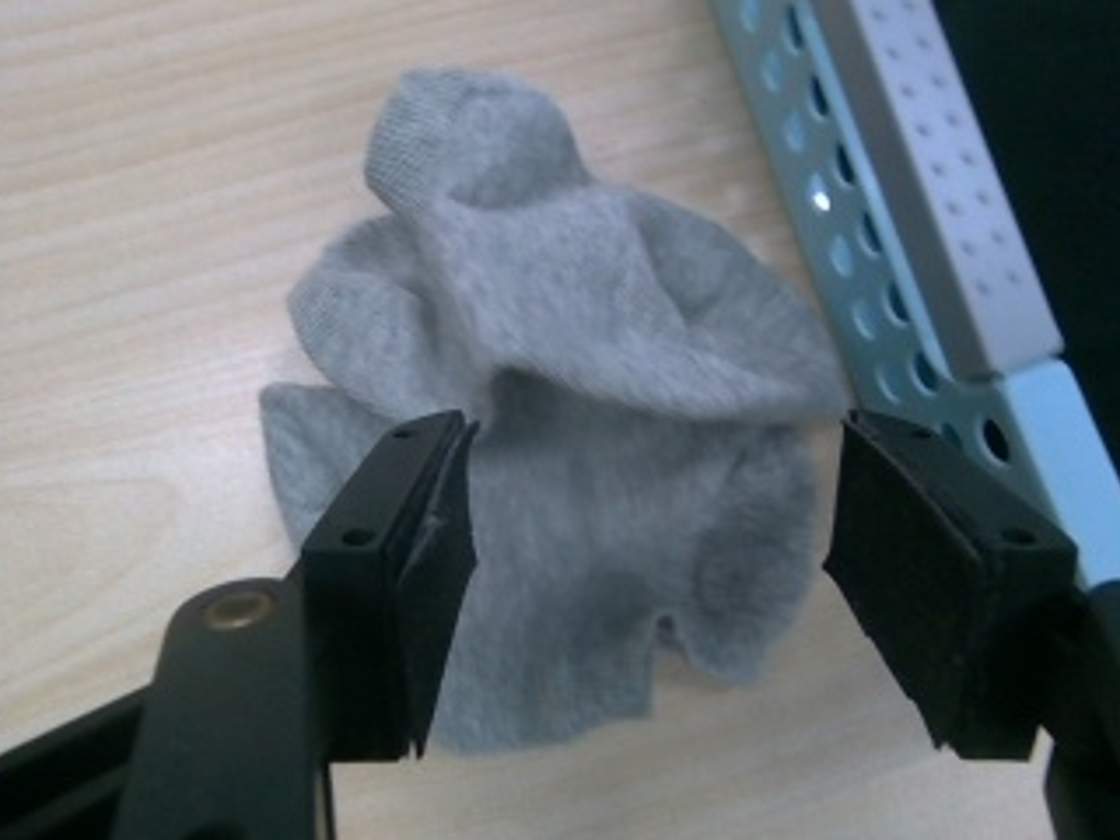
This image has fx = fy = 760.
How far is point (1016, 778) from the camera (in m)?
0.186
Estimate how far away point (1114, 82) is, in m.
0.188
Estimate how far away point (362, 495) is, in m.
0.080
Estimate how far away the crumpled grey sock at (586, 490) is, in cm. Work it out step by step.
Physical size ≈ 13.9 cm
Opposite edges: (302, 277), (778, 634)
Size in the image = √((778 − 302)² + (634 − 277)²) = 595 px
Distance = focal length × physical size ÷ size in the image = 760 × 13.9 ÷ 595 = 17.8 cm
